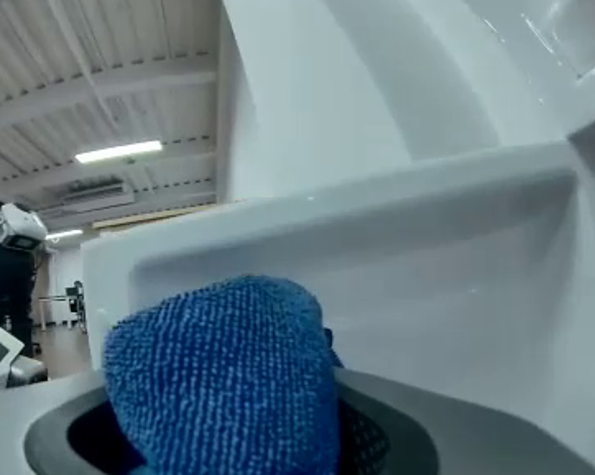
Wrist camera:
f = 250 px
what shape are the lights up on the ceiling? long thin strips
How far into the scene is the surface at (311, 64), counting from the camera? 0.44 m, roughly.
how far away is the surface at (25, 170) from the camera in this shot It's about 2.28 m away.
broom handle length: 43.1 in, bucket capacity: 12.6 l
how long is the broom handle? 43.1 in
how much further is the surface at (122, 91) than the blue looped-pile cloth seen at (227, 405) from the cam Estimated 1.88 m.
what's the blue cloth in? the gripper
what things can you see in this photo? blue cloth, gripper, white basin-like surface, ceiling lights, chair
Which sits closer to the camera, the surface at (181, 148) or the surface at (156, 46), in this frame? Should be the surface at (156, 46).
